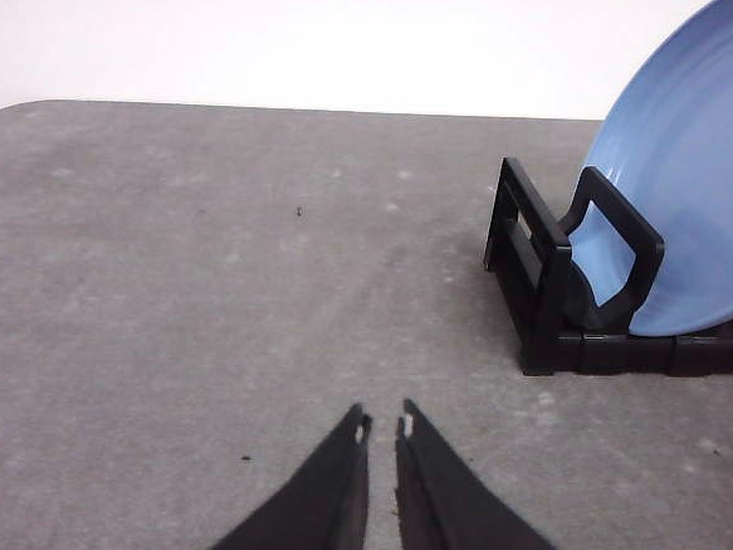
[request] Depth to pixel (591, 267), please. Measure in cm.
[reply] 35.8 cm
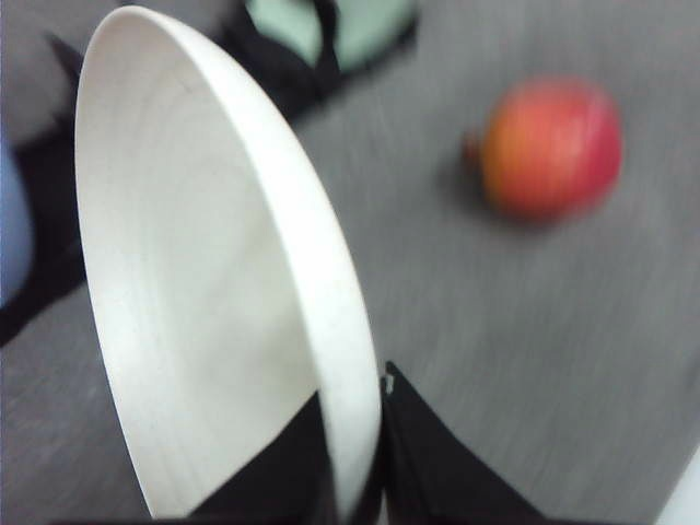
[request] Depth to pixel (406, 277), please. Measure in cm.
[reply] 29.8 cm
